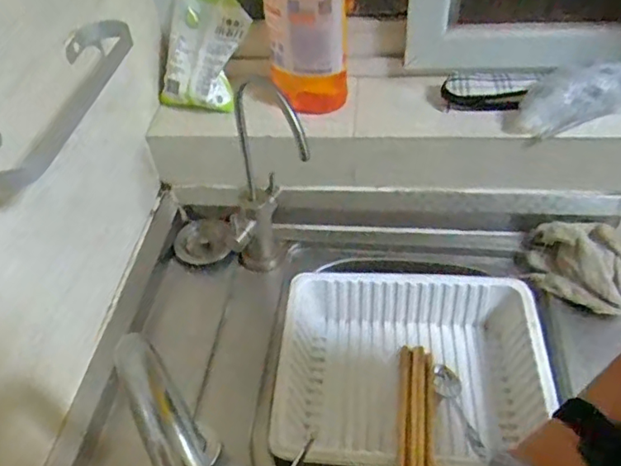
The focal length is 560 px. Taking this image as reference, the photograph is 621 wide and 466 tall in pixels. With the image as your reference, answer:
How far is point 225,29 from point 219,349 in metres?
0.404

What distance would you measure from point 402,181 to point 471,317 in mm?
197

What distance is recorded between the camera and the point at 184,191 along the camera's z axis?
2.535 feet

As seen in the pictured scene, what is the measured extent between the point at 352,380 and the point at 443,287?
0.552 ft

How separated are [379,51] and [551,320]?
405 mm

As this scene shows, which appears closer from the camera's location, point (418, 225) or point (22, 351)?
point (22, 351)

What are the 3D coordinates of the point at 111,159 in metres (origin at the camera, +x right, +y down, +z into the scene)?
(-0.232, -0.085, 0.641)

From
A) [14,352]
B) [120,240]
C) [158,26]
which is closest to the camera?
[14,352]

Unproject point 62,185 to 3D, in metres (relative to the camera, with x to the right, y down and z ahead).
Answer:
(-0.250, -0.048, 0.552)

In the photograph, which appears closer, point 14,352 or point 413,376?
point 14,352

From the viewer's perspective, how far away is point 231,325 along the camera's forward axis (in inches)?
27.68

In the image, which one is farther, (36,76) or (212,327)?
(212,327)

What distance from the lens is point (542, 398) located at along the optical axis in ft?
1.966

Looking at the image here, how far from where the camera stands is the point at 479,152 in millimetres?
690

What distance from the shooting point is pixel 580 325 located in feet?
2.143

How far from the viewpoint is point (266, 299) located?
2.426 ft

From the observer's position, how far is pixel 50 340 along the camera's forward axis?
518 mm

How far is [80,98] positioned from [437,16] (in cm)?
42.4

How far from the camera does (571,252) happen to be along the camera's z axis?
68.1 centimetres

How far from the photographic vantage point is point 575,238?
0.681m

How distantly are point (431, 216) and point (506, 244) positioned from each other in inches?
4.03

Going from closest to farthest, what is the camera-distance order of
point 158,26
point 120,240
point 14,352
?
1. point 14,352
2. point 120,240
3. point 158,26

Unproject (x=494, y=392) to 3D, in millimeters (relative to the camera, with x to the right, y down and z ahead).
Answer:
(223, 194, 687)
